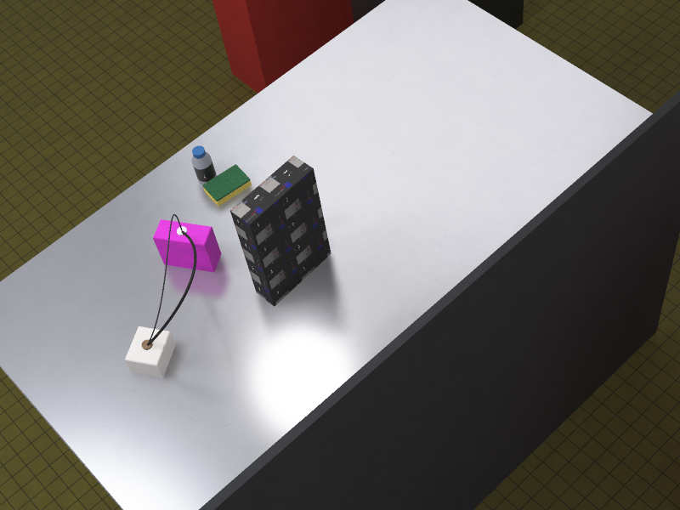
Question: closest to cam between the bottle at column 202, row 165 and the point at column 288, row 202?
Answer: That's the point at column 288, row 202.

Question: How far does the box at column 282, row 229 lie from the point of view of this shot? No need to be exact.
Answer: Roughly 230 cm.

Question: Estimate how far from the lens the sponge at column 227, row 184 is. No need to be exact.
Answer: Depth: 263 cm.

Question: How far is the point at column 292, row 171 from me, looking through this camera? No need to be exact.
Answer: Somewhere near 226 cm.

